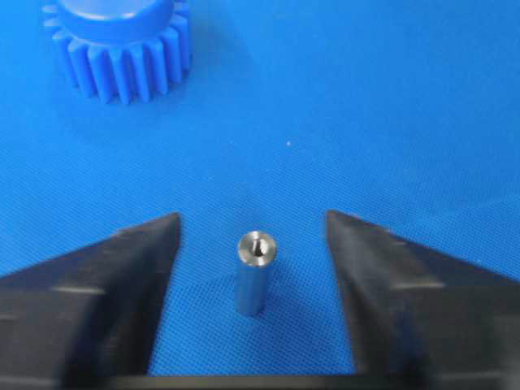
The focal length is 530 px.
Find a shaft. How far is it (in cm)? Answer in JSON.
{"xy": [254, 274], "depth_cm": 16.7}
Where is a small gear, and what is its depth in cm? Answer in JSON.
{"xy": [123, 48], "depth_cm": 22.6}
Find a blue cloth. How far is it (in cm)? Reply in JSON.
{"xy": [390, 114], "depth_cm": 25.8}
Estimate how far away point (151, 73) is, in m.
0.245
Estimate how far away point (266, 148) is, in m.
0.243
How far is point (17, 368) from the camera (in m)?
0.078
